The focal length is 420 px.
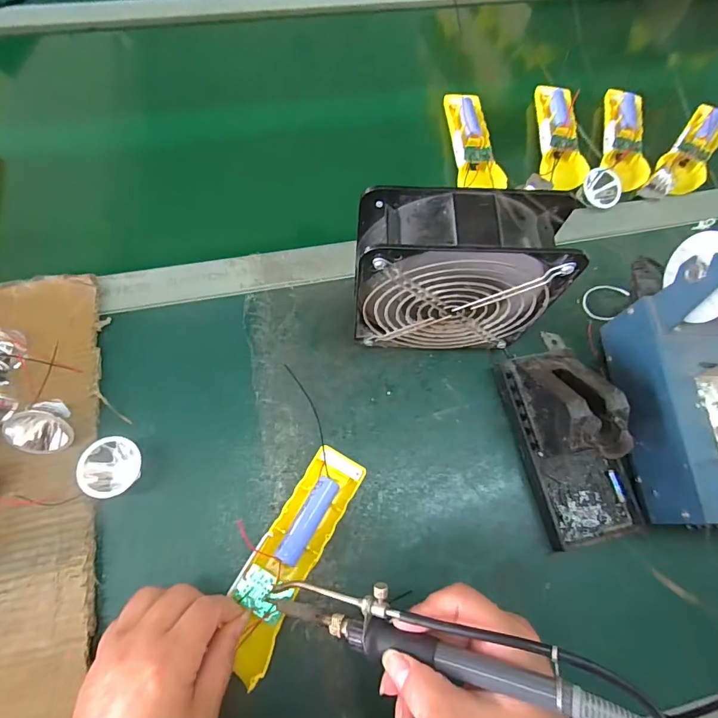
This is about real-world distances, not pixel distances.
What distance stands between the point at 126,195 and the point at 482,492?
3.361ft

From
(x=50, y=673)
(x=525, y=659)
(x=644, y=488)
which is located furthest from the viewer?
(x=644, y=488)

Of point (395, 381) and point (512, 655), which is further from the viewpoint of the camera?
point (395, 381)

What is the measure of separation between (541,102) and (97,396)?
60.5cm

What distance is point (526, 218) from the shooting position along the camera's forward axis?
0.934 ft

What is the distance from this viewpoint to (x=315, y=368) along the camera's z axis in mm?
385

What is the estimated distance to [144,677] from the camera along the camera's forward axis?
0.686 ft

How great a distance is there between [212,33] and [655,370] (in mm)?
1008

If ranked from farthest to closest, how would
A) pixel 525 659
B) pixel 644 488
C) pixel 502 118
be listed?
pixel 502 118 > pixel 644 488 > pixel 525 659

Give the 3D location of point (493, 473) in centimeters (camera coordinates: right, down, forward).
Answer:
(11.5, 9.8, 36.0)

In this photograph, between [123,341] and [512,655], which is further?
[123,341]

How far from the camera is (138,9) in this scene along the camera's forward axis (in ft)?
1.95

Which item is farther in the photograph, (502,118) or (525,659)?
(502,118)

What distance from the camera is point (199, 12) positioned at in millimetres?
603

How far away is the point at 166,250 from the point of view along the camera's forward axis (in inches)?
42.45

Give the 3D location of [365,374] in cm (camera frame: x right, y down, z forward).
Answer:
(0.6, 1.4, 38.4)

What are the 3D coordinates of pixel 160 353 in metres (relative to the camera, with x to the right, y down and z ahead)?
(-0.178, -0.005, 0.378)

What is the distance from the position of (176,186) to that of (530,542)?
3.460 feet

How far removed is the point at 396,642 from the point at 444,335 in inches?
8.94

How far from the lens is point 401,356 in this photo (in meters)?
0.39

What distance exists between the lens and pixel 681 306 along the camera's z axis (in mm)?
323

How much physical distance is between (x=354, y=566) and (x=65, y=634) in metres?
0.20

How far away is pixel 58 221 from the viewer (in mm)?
931
